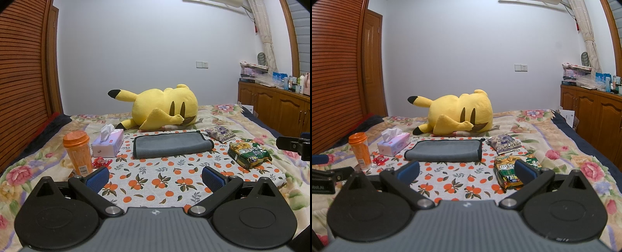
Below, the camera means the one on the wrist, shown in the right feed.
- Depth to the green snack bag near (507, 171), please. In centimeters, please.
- 37.9 cm
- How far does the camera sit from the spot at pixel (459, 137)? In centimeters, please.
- 80.8 cm
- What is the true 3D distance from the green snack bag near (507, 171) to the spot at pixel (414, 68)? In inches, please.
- 76.1 in
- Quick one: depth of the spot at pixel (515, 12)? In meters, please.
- 1.426 m
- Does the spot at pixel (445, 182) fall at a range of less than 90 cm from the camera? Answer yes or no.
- yes
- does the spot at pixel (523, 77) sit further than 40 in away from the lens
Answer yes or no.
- yes
